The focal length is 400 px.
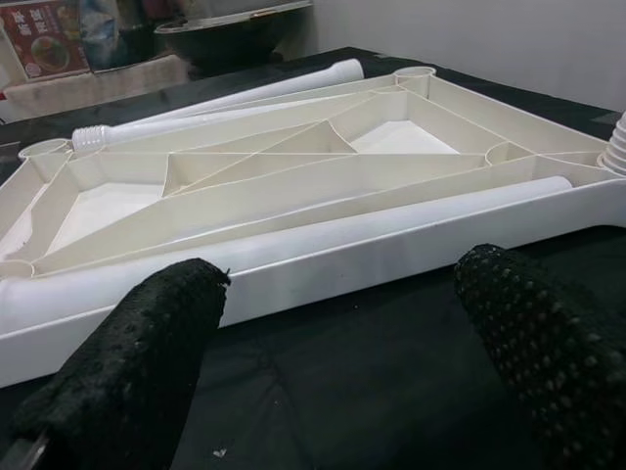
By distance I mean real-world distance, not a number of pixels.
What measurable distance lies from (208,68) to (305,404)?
0.885 metres

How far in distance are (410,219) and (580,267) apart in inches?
3.60

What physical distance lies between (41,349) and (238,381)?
0.090 metres

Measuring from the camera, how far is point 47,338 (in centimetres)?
17.7

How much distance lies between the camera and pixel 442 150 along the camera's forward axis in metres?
0.353

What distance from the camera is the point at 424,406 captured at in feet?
0.512

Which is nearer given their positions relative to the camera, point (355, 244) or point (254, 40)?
point (355, 244)

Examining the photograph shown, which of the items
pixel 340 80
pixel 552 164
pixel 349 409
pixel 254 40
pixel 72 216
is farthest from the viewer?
pixel 254 40

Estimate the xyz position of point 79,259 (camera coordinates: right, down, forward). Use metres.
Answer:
(-0.139, 0.016, 0.236)

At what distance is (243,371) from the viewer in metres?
0.182

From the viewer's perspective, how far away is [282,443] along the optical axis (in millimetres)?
152

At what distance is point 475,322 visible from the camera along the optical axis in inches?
3.65

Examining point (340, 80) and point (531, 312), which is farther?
point (340, 80)

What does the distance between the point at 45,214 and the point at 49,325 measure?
0.183 m

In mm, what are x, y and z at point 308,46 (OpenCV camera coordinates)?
(-11, -445, 942)

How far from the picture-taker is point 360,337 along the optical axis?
0.188 meters

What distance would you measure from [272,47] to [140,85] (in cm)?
35.4

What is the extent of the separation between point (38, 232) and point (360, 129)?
0.295 meters

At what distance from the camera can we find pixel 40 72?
3.087 feet

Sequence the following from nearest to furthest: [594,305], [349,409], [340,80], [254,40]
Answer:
1. [594,305]
2. [349,409]
3. [340,80]
4. [254,40]

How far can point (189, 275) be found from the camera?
82 mm

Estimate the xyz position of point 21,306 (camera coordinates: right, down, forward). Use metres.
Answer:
(-0.134, 0.034, 0.181)

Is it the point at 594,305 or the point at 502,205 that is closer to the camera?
the point at 594,305
